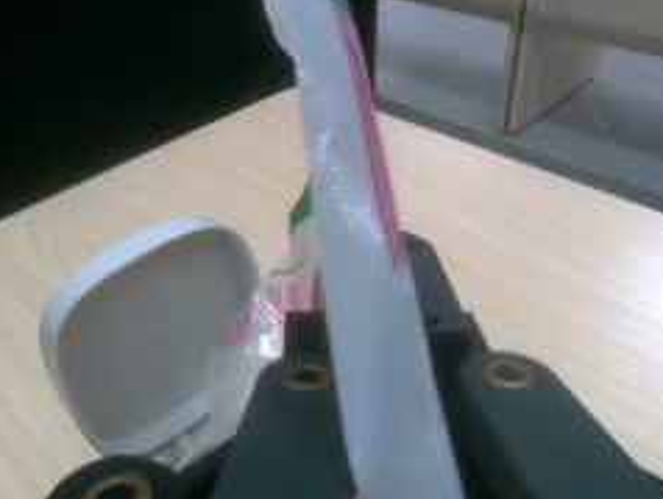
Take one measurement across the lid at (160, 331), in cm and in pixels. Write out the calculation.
Real size ≈ 7.4 cm
Edges: (58, 393), (256, 274)
Apparent size = √((256 − 58)² + (393 − 274)²) = 231 px
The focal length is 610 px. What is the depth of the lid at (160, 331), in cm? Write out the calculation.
Distance from the camera = focal length × real size / apparent size = 610 × 7.4 / 231 = 19.5 cm
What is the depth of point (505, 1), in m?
1.69
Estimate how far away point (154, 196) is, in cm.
52.7
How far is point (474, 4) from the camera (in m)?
1.75
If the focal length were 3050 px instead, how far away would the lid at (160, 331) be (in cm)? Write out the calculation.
Distance from the camera = focal length × real size / apparent size = 3050 × 7.4 / 231 = 97.7 cm
